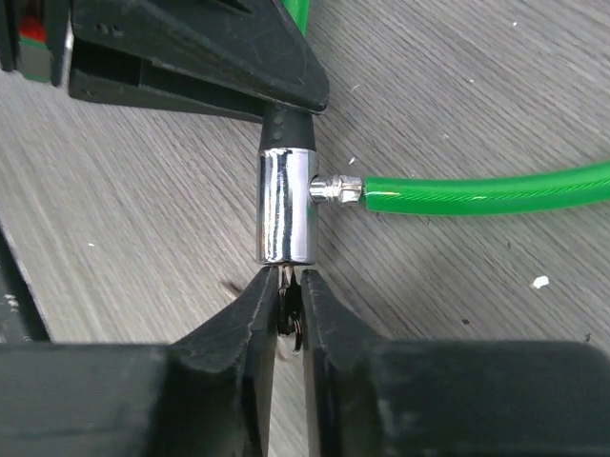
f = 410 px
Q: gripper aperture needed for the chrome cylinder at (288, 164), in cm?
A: 2.0 cm
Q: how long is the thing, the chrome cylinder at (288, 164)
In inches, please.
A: 1.5 in
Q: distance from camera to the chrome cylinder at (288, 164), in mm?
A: 138 mm
